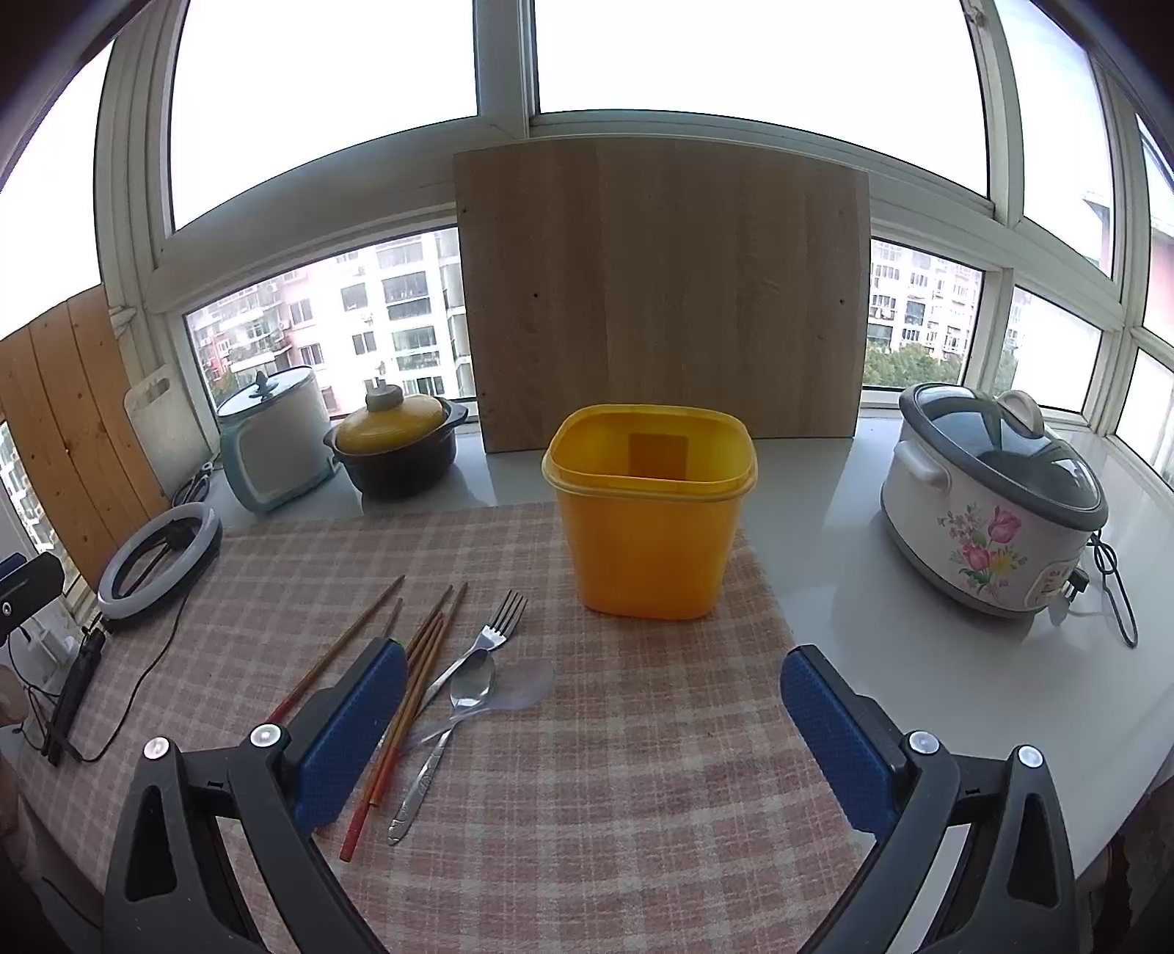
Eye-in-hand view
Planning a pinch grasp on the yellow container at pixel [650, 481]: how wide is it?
Roughly 12.0 cm
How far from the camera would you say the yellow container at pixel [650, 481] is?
Roughly 27.3 cm
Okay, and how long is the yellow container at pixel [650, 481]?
Roughly 17.2 cm
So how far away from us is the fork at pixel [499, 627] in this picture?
Roughly 36.3 cm
